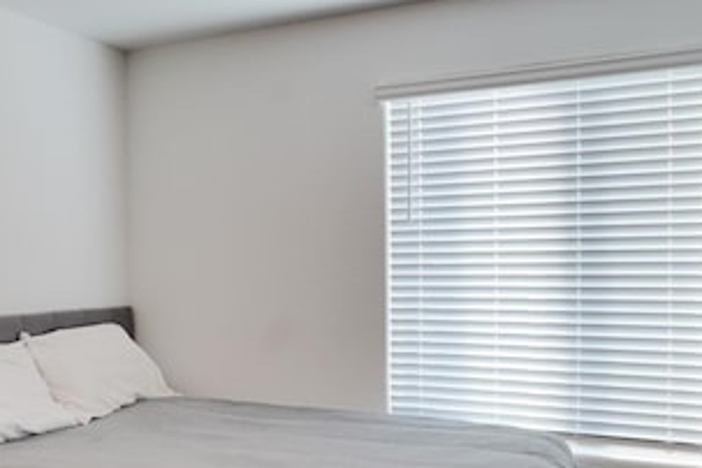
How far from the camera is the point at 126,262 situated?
383cm

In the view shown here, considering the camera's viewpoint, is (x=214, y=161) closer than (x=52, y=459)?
No

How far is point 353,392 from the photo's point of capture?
3405mm

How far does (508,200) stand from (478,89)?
454 millimetres

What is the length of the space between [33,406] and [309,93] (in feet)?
5.90

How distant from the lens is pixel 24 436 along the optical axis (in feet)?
8.36

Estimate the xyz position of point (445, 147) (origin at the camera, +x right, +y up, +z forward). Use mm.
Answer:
(371, 352, 3362)

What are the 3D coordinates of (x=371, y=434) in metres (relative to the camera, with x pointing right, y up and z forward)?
(0.07, -0.72, 2.81)

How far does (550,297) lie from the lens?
10.5ft

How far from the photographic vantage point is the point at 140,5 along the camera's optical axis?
3.19 metres

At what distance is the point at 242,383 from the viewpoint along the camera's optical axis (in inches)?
142

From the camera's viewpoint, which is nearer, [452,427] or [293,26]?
[452,427]

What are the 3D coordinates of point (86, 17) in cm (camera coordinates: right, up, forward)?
(-115, 94, 330)

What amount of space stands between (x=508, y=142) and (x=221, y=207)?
4.28ft

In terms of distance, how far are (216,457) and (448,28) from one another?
1953 millimetres

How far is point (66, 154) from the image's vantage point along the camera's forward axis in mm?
3460

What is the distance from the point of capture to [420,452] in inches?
101

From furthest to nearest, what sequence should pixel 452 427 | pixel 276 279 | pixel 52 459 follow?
pixel 276 279 > pixel 452 427 > pixel 52 459

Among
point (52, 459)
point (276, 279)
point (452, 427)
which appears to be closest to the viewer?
point (52, 459)

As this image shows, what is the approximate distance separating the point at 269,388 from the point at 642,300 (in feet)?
5.13

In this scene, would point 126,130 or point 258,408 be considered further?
point 126,130

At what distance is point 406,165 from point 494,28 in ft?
2.05

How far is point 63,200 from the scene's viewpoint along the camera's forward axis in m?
3.43
